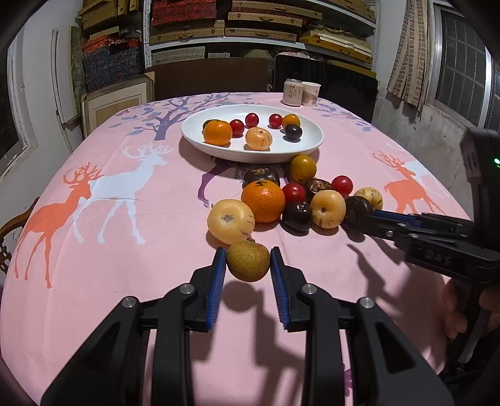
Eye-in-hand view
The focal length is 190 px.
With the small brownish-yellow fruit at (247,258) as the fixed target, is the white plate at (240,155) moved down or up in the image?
down
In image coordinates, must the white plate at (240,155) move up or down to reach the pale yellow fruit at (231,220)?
down
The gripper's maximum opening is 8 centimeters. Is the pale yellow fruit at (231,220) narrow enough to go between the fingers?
yes
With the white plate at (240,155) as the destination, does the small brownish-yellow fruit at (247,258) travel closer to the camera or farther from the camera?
farther
